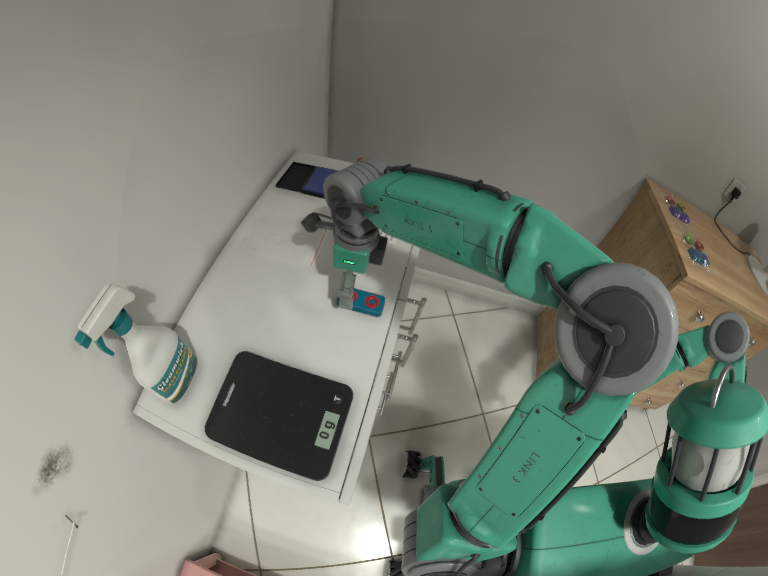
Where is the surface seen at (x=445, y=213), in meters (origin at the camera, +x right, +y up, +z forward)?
(0.057, 0.069, 0.306)

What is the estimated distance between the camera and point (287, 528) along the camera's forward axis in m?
1.01

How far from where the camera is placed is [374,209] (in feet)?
1.23

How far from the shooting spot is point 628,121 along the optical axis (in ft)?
2.56

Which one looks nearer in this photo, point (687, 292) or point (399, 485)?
point (687, 292)

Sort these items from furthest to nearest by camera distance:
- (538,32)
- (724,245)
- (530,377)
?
(530,377) → (724,245) → (538,32)

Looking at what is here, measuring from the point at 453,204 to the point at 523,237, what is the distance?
0.238 feet

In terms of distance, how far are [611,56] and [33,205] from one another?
1251mm

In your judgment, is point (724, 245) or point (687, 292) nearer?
point (687, 292)

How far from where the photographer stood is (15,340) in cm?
22.1

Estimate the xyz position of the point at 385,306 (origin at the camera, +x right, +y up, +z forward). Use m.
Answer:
(0.003, -0.036, 0.664)

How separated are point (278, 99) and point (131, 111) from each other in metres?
0.46

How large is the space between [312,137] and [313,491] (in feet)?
3.26

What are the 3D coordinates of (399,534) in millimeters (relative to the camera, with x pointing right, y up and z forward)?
(58, -927, 1043)

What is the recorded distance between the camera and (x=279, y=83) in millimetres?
684

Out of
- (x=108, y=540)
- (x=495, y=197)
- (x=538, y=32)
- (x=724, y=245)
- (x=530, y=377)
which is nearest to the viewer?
(x=495, y=197)

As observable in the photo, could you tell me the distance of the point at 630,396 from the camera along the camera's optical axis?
202mm

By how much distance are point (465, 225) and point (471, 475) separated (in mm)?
246

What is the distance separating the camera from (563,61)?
72.2 centimetres

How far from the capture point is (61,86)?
0.20 meters

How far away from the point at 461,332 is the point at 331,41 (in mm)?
1322

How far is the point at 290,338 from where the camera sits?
1.973 feet

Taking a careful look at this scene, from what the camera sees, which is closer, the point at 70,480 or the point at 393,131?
the point at 70,480
